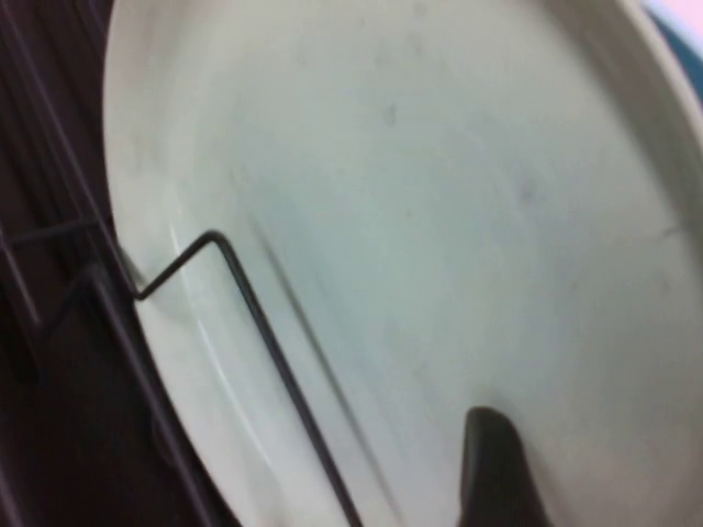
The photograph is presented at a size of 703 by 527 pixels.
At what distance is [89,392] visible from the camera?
0.750 ft

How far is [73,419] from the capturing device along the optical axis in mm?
224

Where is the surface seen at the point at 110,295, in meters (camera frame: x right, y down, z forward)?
(-0.084, 0.009, 0.240)

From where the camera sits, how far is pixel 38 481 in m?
0.214

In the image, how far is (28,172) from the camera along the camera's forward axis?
0.241m

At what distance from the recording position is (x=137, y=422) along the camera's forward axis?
0.232 m

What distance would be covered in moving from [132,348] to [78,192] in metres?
0.062

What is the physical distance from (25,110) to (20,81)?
0.038 feet

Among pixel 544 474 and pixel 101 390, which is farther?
pixel 101 390

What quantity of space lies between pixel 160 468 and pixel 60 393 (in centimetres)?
4.2

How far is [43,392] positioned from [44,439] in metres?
0.015

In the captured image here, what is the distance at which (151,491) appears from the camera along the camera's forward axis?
0.227 m

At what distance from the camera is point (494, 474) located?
0.089 m

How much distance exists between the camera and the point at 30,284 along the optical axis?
23.0cm

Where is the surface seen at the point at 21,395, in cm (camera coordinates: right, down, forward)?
(-10.5, 4.1, 21.8)

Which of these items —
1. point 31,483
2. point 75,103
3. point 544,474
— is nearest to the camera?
point 544,474

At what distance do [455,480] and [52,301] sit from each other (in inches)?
6.12

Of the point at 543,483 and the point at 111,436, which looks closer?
the point at 543,483

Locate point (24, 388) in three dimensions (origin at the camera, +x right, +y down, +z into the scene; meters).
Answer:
(-0.104, 0.038, 0.220)

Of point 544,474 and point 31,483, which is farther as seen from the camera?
point 31,483

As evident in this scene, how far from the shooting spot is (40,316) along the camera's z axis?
0.228m

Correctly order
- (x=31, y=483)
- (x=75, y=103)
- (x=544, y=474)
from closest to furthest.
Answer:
(x=544, y=474), (x=31, y=483), (x=75, y=103)

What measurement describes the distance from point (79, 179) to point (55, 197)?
0.43 inches
